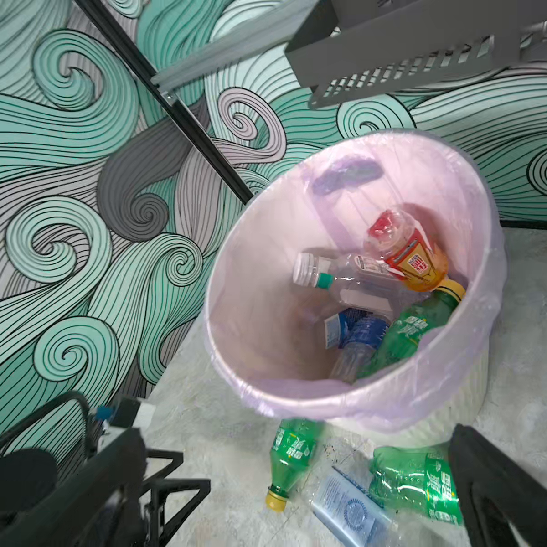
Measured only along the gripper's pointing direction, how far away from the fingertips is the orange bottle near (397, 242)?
27.0 cm or so.
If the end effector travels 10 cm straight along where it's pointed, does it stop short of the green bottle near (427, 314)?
Yep.
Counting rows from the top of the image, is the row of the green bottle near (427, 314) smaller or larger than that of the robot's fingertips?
The row number is smaller for the green bottle near (427, 314).
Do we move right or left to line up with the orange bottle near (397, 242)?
Right, no doubt.
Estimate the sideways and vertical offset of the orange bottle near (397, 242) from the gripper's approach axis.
You'd move 12.3 cm to the right and 4.8 cm down.
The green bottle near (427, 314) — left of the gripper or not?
Nope.
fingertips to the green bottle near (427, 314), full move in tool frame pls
In the tool frame, the offset from the fingertips to the green bottle near (427, 314) is 14.8 cm to the right, 10.5 cm down and 21.7 cm forward.
